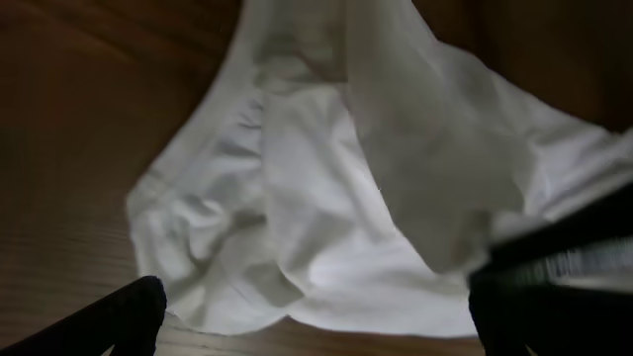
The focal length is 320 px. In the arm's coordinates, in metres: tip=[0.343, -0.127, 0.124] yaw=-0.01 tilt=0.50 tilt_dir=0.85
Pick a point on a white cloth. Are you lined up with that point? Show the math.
White cloth: pixel (269, 240)
Where the gripper would land: (253, 214)
Error right in the picture ≈ 0.008 m
Error up in the picture ≈ -0.014 m
Picture right, in the arm's axes = (cos(yaw), sin(yaw)) = (cos(-0.01), sin(-0.01)) = (1.000, -0.010)
Picture up, in the arm's axes = (-sin(yaw), cos(yaw)) = (0.010, 1.000)
Move = error right × picture right + error up × picture up = 0.008 × (1.000, -0.010) + (-0.014) × (0.010, 1.000) = (0.008, -0.014) m
New position = tip + move = (0.343, -0.127) + (0.008, -0.014) = (0.351, -0.141) m
Distance to move = √(0.008² + (-0.014)²) = 0.016 m
Lined up (within 0.02 m)? 0.016 < 0.02, so yes
